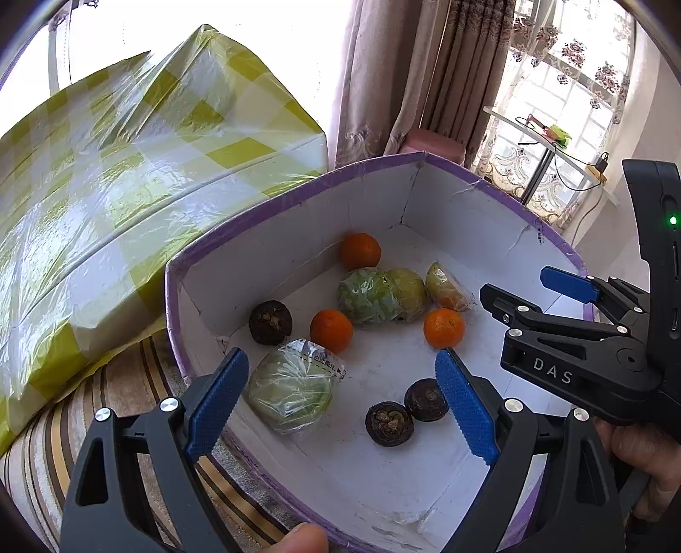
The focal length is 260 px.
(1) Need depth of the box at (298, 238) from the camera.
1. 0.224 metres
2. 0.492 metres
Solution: 1
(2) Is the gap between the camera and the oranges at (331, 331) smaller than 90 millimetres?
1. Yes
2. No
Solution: 2
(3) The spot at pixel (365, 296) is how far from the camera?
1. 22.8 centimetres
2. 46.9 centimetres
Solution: 1
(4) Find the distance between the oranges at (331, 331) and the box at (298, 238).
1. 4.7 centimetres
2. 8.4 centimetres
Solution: 2
